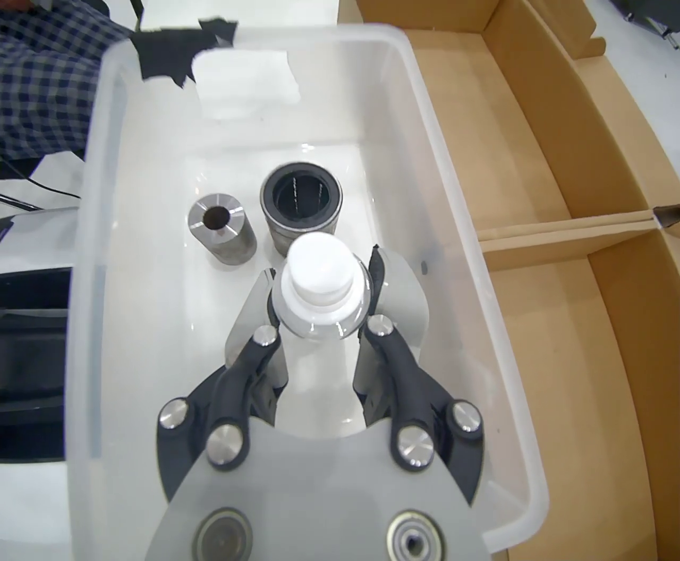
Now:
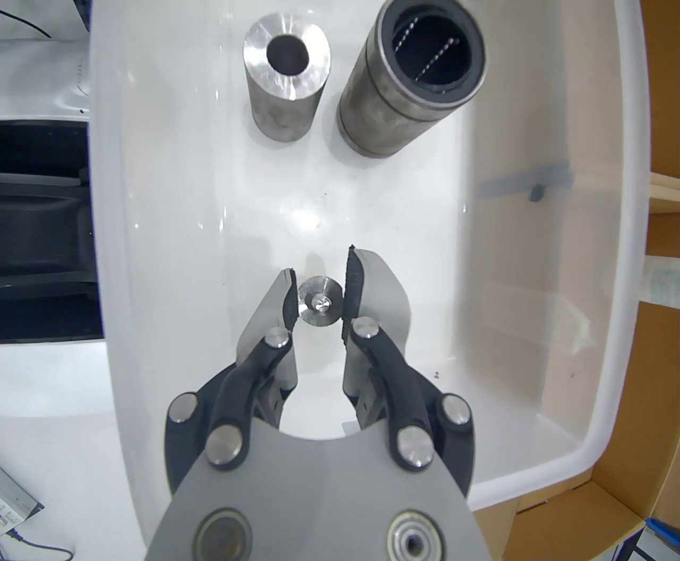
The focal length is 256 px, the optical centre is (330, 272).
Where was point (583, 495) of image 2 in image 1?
out of view
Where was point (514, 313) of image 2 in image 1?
[446, 376]
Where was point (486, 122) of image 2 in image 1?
[390, 221]
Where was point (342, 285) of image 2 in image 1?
[293, 374]
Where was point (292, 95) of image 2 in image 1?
[220, 241]
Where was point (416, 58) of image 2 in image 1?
[309, 198]
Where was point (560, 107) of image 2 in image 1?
[419, 203]
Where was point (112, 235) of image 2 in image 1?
[77, 350]
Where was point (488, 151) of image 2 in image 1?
[396, 241]
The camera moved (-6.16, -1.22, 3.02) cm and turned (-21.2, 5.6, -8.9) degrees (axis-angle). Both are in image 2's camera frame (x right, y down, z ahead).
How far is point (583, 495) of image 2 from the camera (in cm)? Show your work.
Same point in image 1: out of view, so can't triangulate
Depth by eye: about 25.3 cm
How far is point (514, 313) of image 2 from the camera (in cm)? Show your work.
Same point in image 1: (446, 376)
Lens distortion: too large to triangulate
Depth by eye: about 15.0 cm
